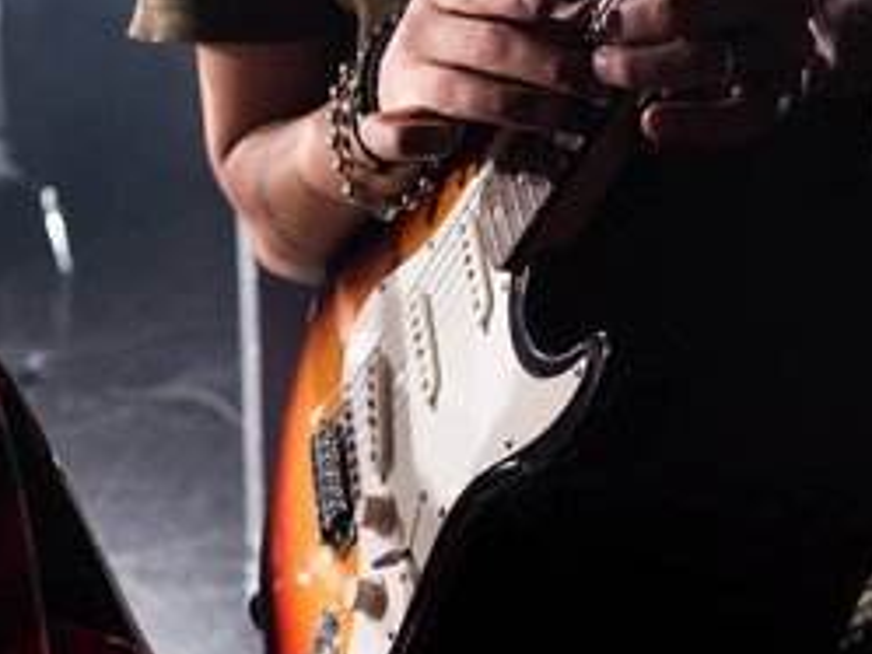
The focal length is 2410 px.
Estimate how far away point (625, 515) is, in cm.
107.4
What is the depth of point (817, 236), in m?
1.058
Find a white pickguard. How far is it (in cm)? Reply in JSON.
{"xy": [432, 421], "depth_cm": 114.2}
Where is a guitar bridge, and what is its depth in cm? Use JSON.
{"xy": [334, 480], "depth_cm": 123.0}
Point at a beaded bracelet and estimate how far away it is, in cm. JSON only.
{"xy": [351, 141], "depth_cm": 118.2}
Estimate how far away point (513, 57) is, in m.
1.014
